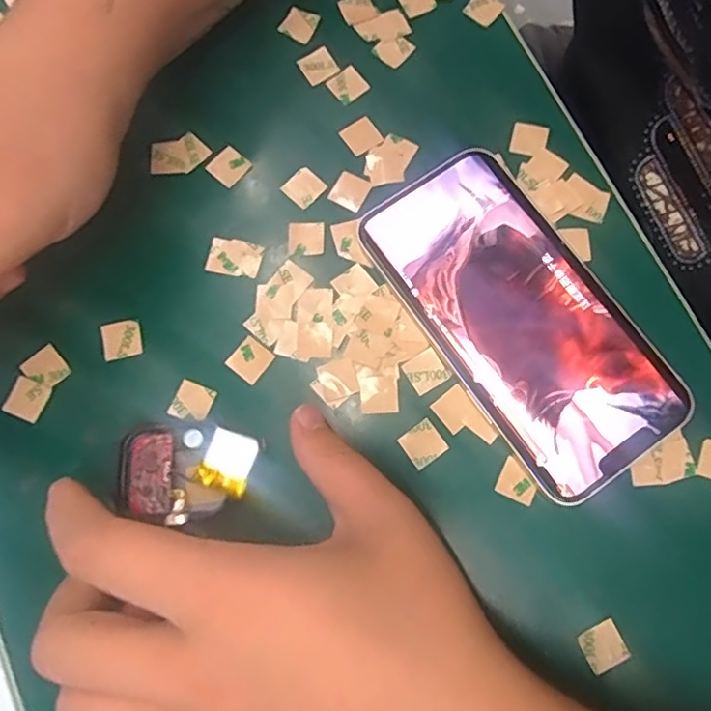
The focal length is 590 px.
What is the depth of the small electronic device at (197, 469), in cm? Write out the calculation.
Edge pixels: (119, 464), (254, 464)
Real size across the view ≈ 5.1 cm
Size in the image = 254 − 119 = 135 px
Depth = focal length × real size / size in the image = 590 × 5.1 / 135 = 22.3 cm
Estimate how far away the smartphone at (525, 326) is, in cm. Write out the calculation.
Edge pixels: (416, 182), (631, 464)
Real size across the view ≈ 14.6 cm
Size in the image = √((631 − 416)² + (464 − 182)²) = 355 px
Depth = focal length × real size / size in the image = 590 × 14.6 / 355 = 24.3 cm
